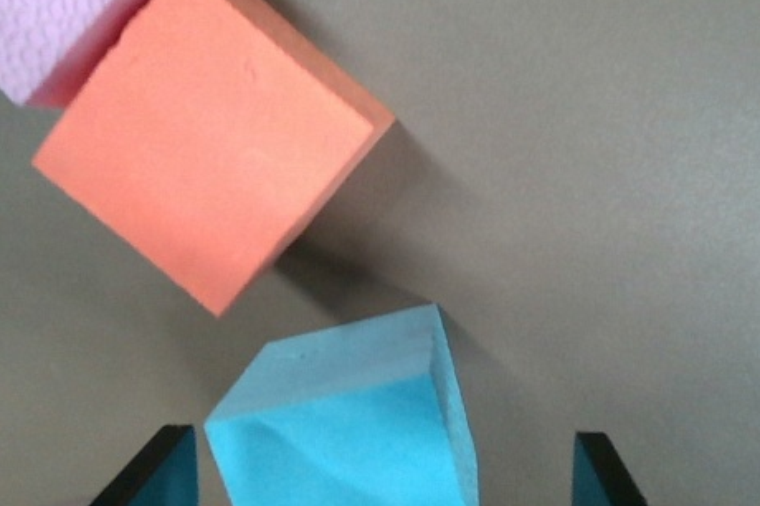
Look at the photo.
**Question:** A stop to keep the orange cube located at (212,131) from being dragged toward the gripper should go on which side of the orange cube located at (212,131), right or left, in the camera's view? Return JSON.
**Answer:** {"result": "right"}

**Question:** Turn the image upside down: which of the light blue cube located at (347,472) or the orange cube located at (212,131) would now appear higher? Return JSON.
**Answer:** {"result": "the light blue cube"}

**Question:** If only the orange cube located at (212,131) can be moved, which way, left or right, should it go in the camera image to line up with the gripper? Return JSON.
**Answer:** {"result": "right"}

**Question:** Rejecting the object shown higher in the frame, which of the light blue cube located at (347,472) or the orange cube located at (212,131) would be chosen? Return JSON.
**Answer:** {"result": "the light blue cube"}

